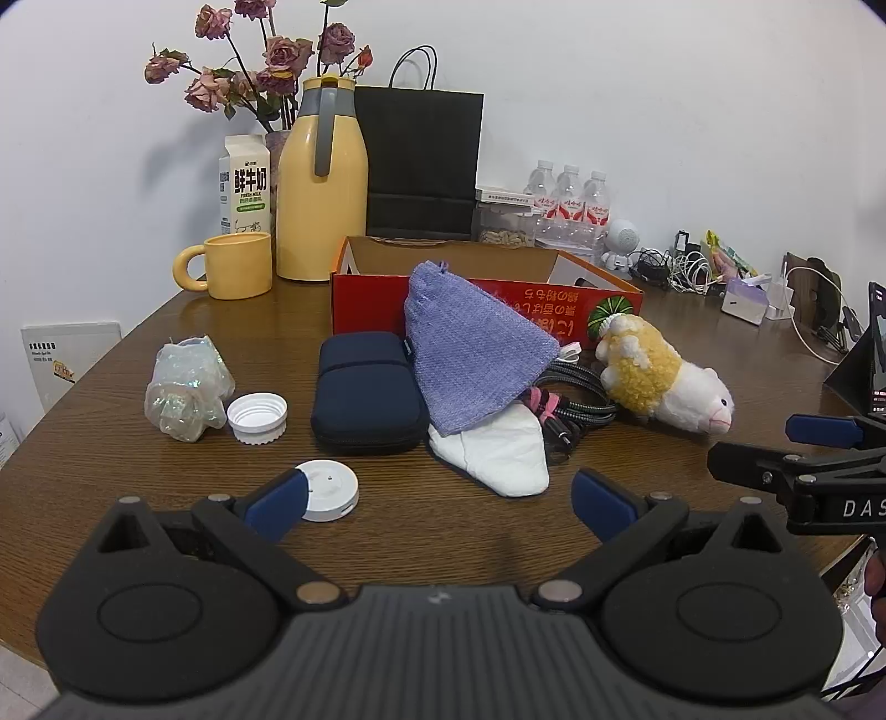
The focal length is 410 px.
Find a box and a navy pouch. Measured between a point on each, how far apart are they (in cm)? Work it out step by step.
Box: at (552, 288), depth ≈ 38.8 cm
Navy pouch: at (370, 406), depth ≈ 25.1 cm
Difference across the image ≈ 18.2 cm
Depth difference = 38.8 − 25.1 = 13.7 cm
Total distance = √(difference across the image² + depth difference²) = √(18.2² + 13.7²) = 22.8 cm
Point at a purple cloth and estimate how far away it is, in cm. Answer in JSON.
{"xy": [481, 353], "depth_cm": 28.6}
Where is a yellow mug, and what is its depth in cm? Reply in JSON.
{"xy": [238, 258], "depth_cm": 47.1}
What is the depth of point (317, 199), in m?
0.524
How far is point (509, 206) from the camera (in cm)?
67.4
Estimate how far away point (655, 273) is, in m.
0.837
